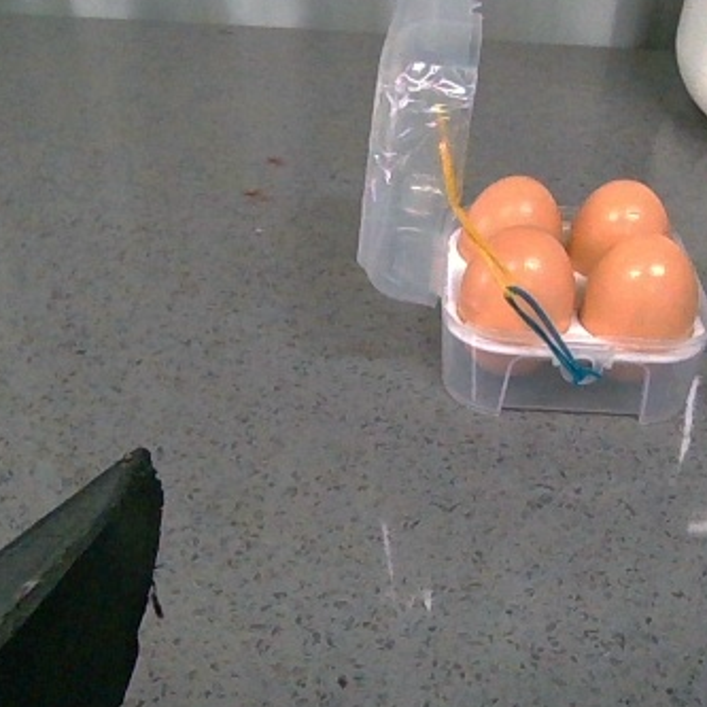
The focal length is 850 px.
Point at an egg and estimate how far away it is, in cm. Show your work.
Location: (640, 296)
Endpoints: (587, 287), (697, 287)
Span in pixels = 697 − 587 = 110 px
Physical span ≈ 3.9 cm
Depth = focal length × physical span / span in pixels = 850 × 3.9 / 110 = 30.1 cm
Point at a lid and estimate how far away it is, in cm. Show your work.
Location: (427, 62)
Endpoints: (373, 131), (465, 145)
Span in pixels = √((465 − 373)² + (145 − 131)²) = 93 px
Physical span ≈ 3.0 cm
Depth = focal length × physical span / span in pixels = 850 × 3.0 / 93 = 27.4 cm
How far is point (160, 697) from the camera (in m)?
0.217
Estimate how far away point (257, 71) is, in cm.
65.2
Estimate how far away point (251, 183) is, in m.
0.478
